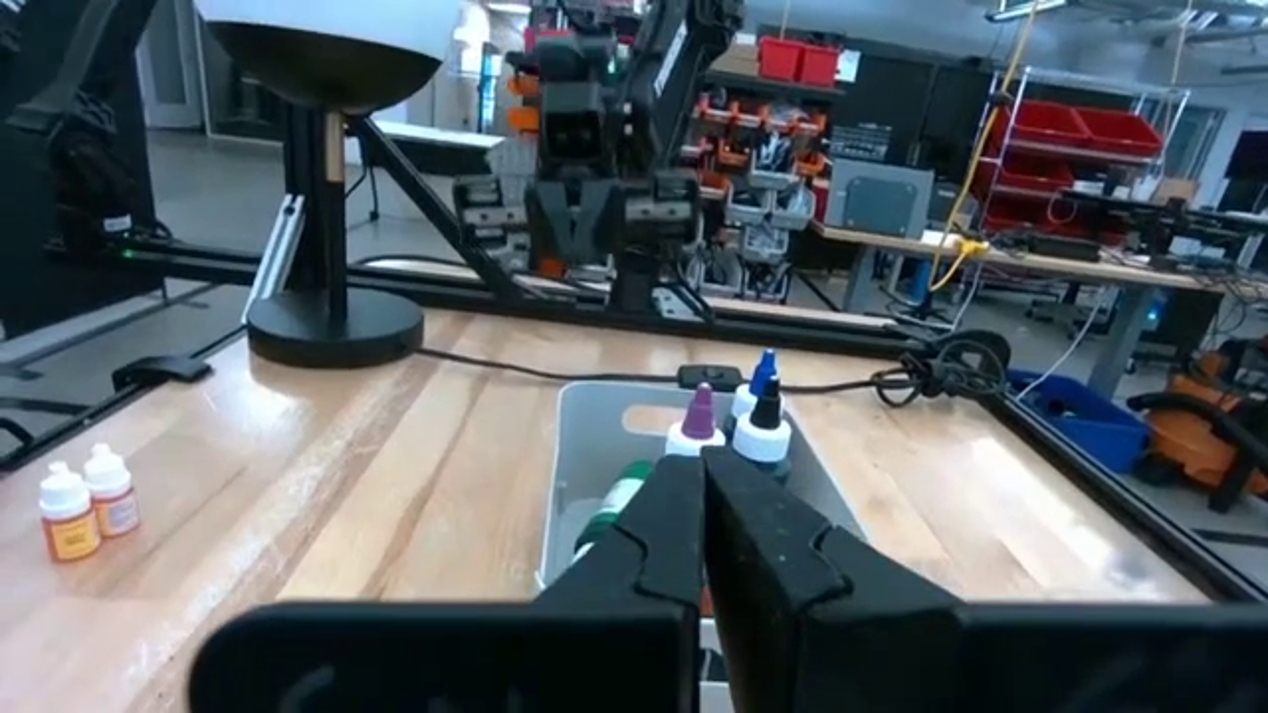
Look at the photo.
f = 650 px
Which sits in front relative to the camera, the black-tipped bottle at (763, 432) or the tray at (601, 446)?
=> black-tipped bottle
